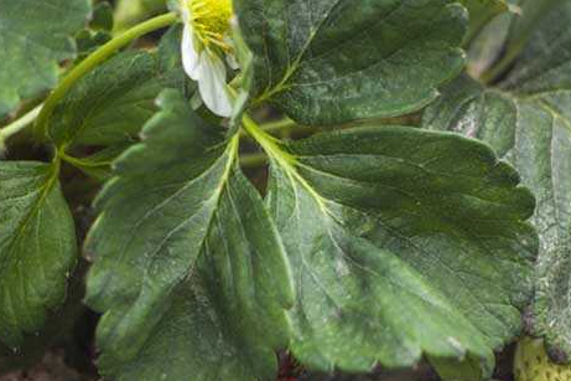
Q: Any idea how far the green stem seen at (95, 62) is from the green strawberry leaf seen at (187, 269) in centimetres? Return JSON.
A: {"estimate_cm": 4.6}
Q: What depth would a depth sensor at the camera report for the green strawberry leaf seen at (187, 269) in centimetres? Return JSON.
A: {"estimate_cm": 30.0}
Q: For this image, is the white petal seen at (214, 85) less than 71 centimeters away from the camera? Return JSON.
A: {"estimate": true}
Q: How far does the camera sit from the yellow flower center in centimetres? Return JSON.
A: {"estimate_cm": 31.4}
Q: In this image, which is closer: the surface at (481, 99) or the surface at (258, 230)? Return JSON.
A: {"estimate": "surface at (258, 230)"}
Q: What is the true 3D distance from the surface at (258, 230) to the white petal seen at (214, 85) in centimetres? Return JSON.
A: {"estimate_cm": 3.3}
